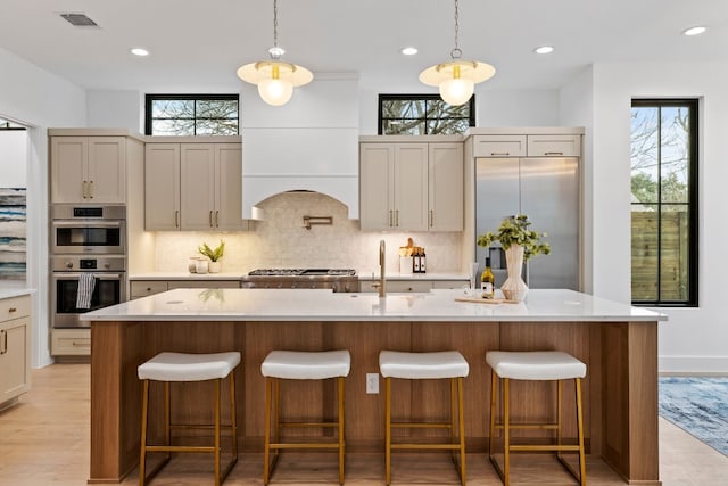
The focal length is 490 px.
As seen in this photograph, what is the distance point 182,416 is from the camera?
9.68ft

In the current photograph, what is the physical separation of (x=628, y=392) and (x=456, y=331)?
940 millimetres

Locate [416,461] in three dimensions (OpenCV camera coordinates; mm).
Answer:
(305, 1258, 2846)

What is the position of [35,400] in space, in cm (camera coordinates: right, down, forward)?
(-263, 126, 396)

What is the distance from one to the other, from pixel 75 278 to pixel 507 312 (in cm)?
439

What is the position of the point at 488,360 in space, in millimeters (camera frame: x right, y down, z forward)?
(677, 637, 2688)

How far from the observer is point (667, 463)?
9.40 feet

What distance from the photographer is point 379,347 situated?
9.62 feet

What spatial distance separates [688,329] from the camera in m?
4.83

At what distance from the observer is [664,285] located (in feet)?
16.2

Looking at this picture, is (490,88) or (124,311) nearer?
(124,311)

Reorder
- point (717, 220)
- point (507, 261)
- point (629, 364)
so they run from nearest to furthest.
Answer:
1. point (629, 364)
2. point (507, 261)
3. point (717, 220)

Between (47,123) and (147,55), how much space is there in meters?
1.41

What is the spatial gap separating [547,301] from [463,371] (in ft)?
2.88

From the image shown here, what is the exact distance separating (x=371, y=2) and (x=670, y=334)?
415 centimetres

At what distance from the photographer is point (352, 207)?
5.17m

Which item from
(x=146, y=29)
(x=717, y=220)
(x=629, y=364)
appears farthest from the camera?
(x=717, y=220)

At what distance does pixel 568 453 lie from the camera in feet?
9.57

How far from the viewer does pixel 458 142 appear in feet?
17.3

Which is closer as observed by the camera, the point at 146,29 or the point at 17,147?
the point at 146,29

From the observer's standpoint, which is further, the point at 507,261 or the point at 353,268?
the point at 353,268

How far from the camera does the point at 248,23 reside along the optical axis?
12.6 ft

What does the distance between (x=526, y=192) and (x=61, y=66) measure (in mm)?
4727
